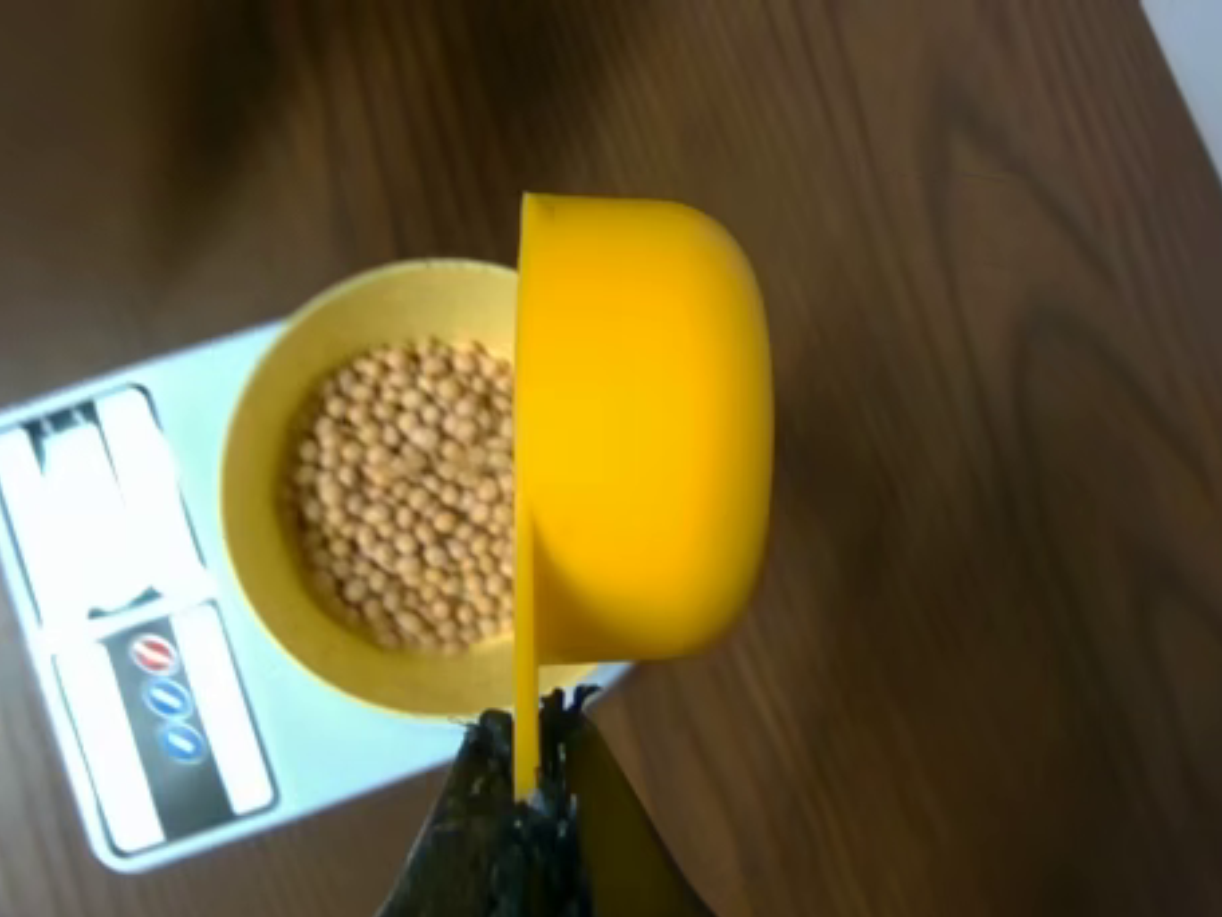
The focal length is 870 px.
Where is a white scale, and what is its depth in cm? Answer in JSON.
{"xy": [218, 746], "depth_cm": 27.3}
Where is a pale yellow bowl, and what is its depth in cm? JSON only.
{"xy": [414, 298], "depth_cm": 23.7}
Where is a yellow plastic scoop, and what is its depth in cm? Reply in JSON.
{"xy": [647, 379], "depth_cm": 9.0}
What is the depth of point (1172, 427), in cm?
34.5
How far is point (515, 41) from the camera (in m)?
0.321
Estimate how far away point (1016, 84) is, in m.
0.348
